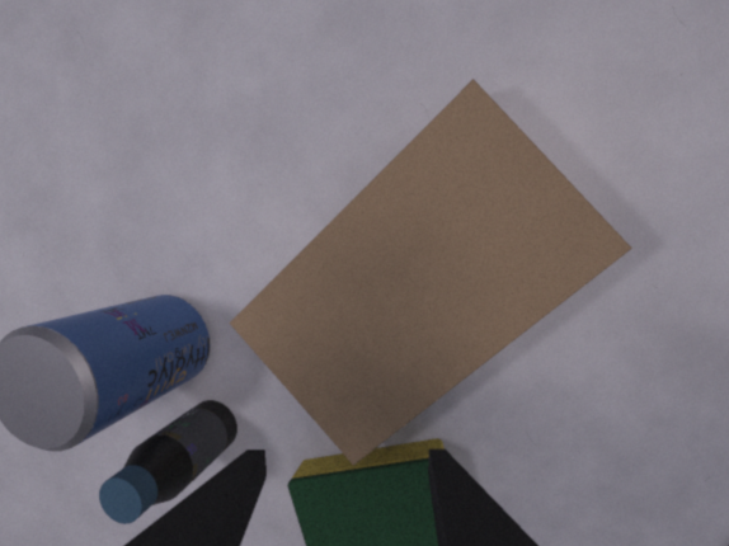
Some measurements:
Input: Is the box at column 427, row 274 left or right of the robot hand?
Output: Right.
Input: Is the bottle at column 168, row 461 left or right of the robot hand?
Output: Left.
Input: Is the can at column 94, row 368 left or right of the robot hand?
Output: Left.
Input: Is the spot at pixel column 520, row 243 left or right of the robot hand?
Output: Right.
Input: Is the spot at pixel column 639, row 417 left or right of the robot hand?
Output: Right.
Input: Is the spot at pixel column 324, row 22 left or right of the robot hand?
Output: Left.
